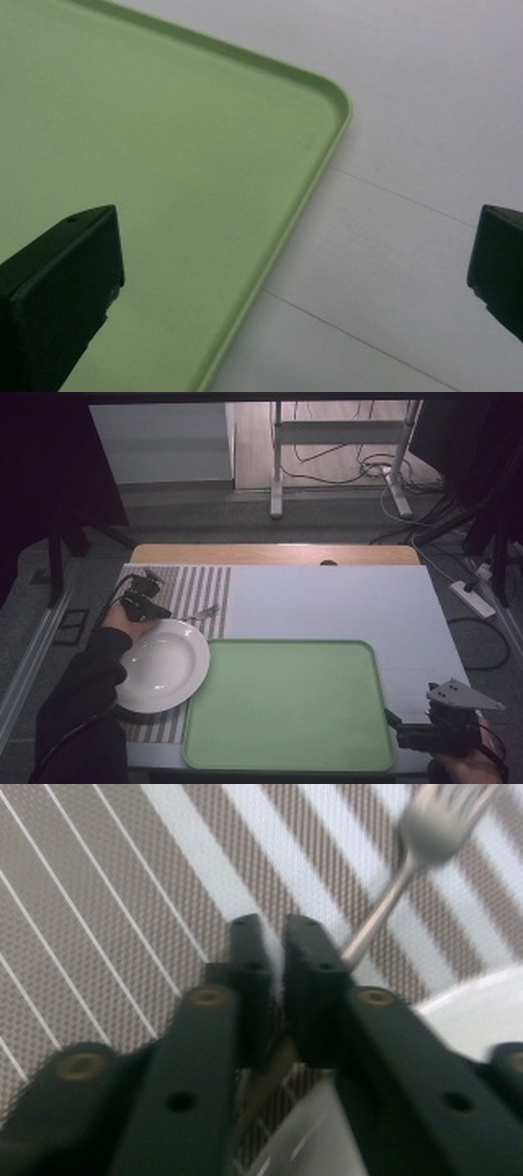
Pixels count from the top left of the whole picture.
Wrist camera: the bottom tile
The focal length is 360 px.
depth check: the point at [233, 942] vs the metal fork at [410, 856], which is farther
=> metal fork at [410, 856]
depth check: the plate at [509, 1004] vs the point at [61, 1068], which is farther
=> plate at [509, 1004]
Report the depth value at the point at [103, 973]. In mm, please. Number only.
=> 106
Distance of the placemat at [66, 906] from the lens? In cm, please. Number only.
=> 10.6
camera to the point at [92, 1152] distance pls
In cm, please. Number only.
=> 5.1
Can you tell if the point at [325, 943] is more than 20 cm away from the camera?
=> no
